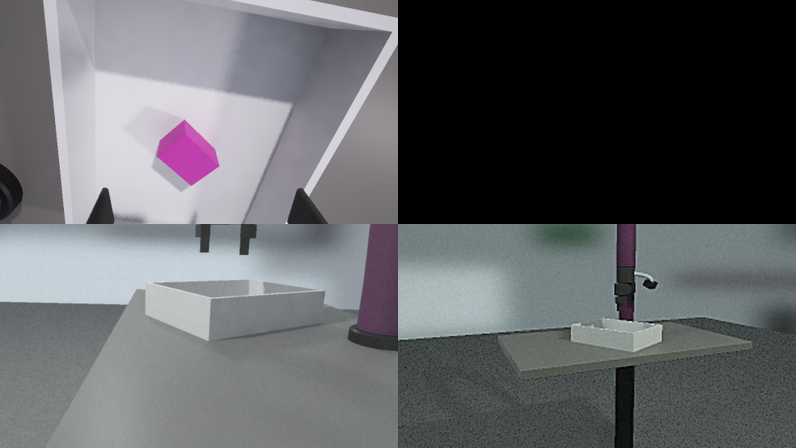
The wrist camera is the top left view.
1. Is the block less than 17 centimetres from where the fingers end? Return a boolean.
true
